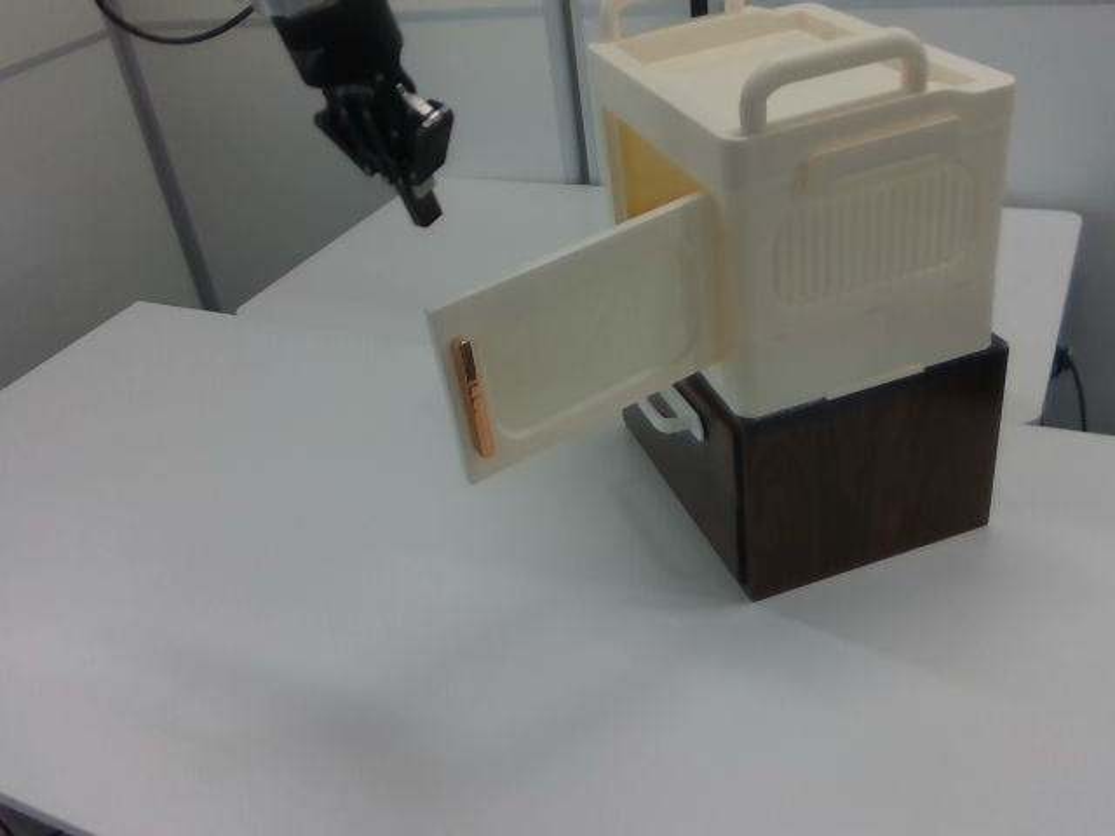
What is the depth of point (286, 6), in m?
0.658
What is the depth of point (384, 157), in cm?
75.3
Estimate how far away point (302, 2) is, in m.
0.656
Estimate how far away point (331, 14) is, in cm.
67.5
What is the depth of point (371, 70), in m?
0.696
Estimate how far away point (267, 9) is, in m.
0.667
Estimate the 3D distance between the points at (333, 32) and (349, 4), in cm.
2.2
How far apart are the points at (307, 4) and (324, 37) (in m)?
0.025
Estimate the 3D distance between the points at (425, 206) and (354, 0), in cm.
15.5
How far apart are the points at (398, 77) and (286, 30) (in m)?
0.076
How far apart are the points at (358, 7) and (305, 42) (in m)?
0.041
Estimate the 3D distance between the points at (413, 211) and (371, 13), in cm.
15.2
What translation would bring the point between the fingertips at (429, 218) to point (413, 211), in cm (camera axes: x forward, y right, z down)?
-1.4, -1.0, -0.2
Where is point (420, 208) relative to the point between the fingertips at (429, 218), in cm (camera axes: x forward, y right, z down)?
-1.8, -0.4, -0.4
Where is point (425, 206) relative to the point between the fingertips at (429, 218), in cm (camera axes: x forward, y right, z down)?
-2.2, 0.0, -0.5
